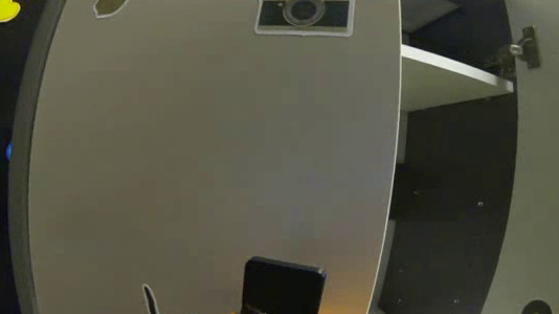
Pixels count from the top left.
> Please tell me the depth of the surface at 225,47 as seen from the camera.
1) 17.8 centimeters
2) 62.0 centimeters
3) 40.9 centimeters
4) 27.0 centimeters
1)
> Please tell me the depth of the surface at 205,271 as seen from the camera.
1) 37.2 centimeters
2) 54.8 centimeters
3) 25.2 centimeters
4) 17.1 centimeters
4)
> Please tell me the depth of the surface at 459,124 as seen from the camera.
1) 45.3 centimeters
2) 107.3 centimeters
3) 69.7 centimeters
1)
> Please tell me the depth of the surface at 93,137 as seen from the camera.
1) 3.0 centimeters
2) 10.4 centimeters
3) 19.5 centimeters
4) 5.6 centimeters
3)
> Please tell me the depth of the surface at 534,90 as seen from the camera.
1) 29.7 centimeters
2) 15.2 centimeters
1)
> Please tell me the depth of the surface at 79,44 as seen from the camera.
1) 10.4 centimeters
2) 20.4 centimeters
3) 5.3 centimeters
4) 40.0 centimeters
2)
